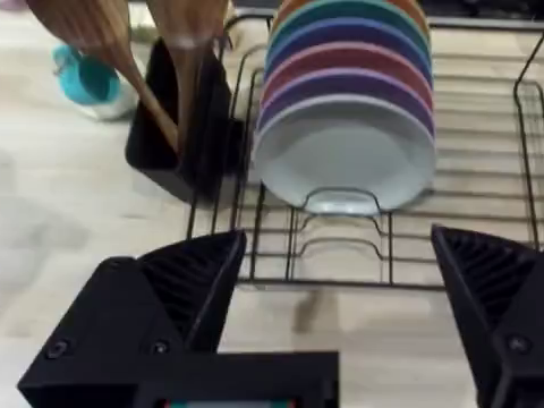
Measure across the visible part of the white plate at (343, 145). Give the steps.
Physical span: about 17.1 cm
Edge pixels: (253, 154), (434, 154)
Span in pixels = 434 - 253 = 181 px
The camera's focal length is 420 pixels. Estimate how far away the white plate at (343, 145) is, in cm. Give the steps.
Distance from the camera = focal length * physical span / span in pixels = 420 * 17.1 / 181 = 39.7 cm
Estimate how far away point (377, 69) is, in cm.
34.7
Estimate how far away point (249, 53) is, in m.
0.553
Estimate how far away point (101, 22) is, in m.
0.342
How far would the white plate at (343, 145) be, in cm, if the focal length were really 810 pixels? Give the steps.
Distance from the camera = focal length * physical span / span in pixels = 810 * 17.1 / 181 = 76.5 cm
